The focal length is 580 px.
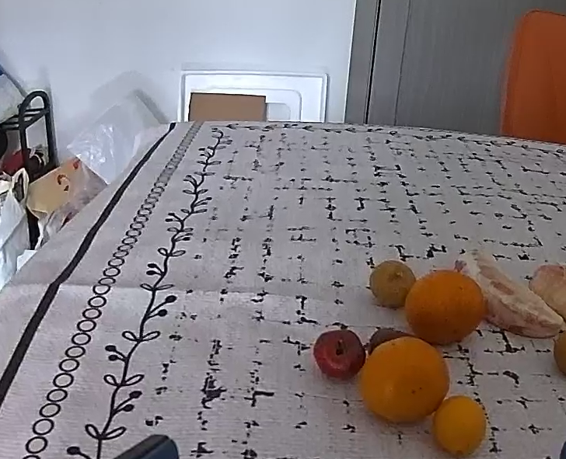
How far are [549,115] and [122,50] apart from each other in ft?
4.631

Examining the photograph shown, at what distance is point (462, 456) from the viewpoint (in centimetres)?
22.8

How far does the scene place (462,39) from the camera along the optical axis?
1.722 m

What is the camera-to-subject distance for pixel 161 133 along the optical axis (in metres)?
0.627

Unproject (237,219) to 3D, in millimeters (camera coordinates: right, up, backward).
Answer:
(-33, 8, -421)

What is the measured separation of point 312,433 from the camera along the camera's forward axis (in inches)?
9.39

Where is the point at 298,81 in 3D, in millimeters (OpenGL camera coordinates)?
(41, 472, -1803)

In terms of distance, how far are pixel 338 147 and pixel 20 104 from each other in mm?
1531

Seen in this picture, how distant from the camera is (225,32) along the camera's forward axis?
176.1cm

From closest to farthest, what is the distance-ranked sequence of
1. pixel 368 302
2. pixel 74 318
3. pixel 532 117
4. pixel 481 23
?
pixel 74 318 < pixel 368 302 < pixel 532 117 < pixel 481 23

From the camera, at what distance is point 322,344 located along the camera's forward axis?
0.891 ft

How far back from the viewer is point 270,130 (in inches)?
24.36

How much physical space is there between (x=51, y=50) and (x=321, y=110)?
0.940 meters

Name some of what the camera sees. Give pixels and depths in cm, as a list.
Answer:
- small round orange fruits (406, 378): 23.6 cm

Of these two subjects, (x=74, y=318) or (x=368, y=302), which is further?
(x=368, y=302)

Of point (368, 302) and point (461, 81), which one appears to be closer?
point (368, 302)

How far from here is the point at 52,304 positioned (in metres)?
0.320

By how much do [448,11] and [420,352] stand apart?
5.529 feet
